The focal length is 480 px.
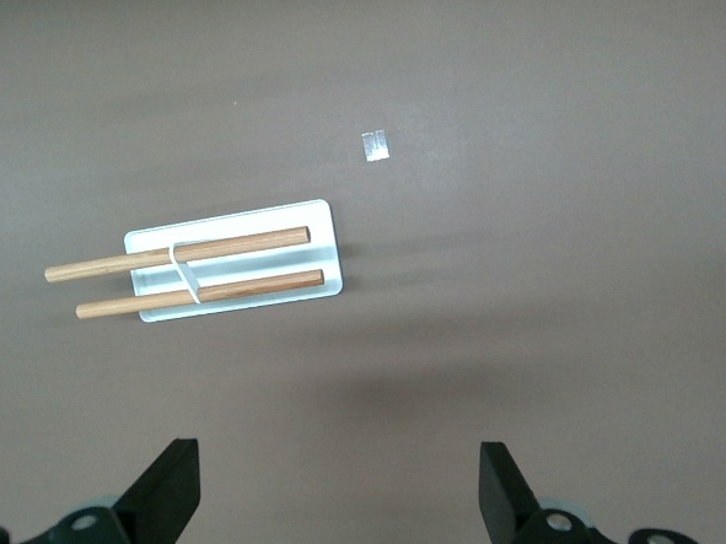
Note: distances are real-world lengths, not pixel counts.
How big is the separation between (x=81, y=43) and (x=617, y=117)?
588mm

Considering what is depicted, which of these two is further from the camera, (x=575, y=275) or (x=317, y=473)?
(x=317, y=473)

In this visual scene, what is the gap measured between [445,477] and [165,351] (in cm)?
35.5

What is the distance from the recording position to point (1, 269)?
572 millimetres

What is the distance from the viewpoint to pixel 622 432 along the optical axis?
1.686 ft

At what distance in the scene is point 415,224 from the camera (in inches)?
20.27

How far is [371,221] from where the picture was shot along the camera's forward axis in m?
0.520

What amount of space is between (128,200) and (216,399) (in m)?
0.251

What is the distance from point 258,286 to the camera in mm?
436

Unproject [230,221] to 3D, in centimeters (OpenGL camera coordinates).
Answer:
(-14.7, 5.6, -53.2)

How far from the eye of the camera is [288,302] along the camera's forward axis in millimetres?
538

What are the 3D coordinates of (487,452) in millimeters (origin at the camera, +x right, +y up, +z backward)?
(36, -53, -138)

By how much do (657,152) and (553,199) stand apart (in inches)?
4.51

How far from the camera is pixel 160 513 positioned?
123 millimetres

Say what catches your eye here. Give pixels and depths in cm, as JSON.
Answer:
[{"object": "small white scrap", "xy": [374, 146], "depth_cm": 51.1}]

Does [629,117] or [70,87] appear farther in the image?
[70,87]

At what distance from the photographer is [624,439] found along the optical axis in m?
0.514
